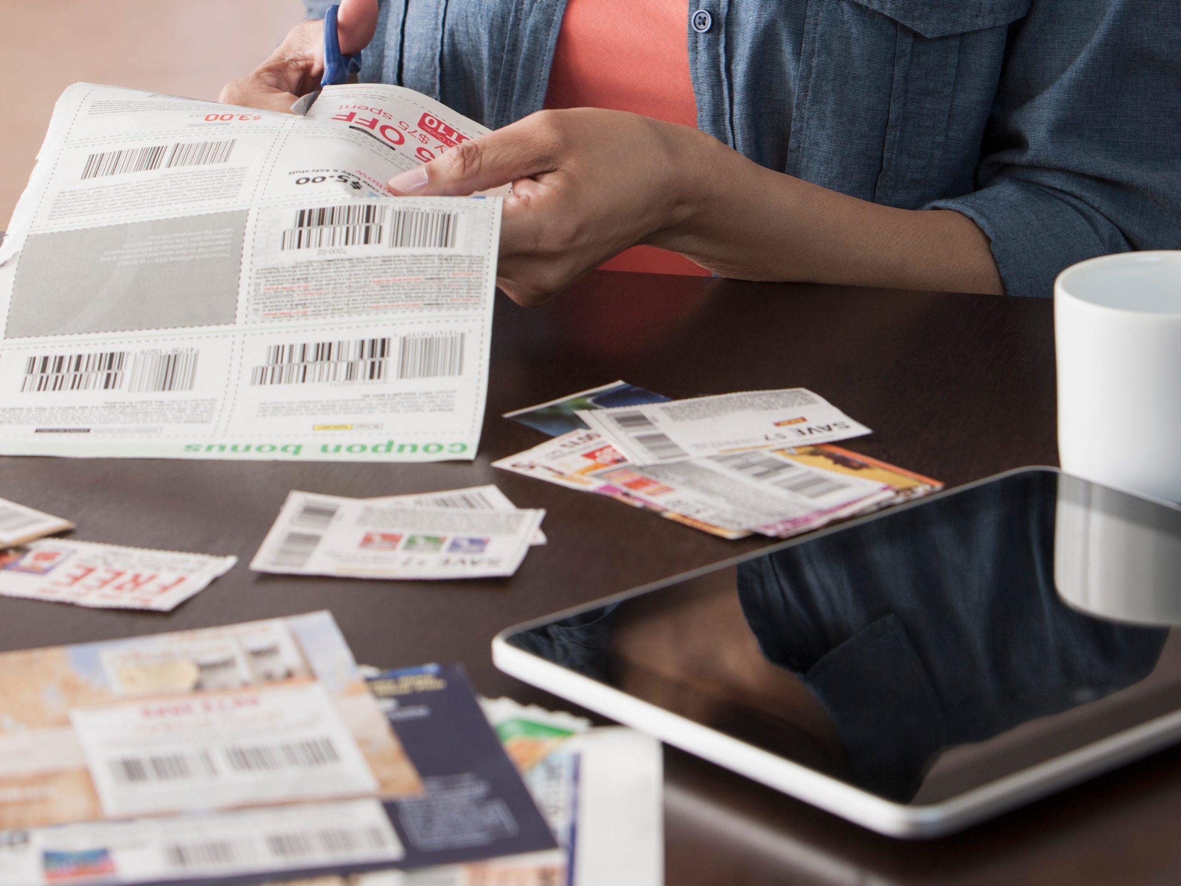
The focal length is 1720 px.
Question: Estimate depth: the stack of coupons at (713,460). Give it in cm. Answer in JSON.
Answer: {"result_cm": 68.5}

